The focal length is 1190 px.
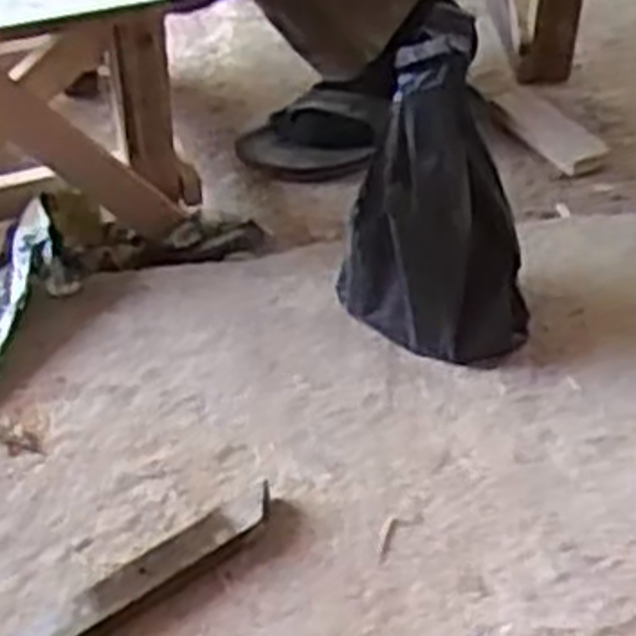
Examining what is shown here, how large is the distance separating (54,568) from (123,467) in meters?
0.10

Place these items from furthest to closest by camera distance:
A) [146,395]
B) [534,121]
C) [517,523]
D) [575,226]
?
[534,121] > [575,226] > [146,395] > [517,523]

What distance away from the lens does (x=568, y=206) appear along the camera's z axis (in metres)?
1.18

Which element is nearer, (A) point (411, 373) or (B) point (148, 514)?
(B) point (148, 514)

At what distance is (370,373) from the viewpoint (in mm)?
969

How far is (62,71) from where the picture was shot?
1006 mm

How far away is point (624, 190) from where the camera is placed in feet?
4.03

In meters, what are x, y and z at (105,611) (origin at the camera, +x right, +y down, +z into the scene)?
(-0.141, 0.195, 0.771)

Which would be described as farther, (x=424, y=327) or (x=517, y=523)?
(x=424, y=327)

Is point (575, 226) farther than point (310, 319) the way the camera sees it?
Yes

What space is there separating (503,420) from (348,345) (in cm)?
14.7

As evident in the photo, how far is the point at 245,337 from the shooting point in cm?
100.0

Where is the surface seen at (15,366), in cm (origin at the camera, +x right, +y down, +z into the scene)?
(-25.2, 4.0, 97.2)

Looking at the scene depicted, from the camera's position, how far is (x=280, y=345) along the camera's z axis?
3.267ft

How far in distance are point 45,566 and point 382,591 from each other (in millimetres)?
239

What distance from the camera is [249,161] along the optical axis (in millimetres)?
1266

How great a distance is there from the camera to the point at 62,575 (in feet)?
2.69

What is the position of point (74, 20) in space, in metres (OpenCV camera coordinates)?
(-0.193, -0.234, 0.947)

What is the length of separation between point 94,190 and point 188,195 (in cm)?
10.3

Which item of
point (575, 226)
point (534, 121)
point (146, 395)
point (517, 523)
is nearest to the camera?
point (517, 523)

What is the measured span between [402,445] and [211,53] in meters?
0.72

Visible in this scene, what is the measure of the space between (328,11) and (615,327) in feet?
1.28

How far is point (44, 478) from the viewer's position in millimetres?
890
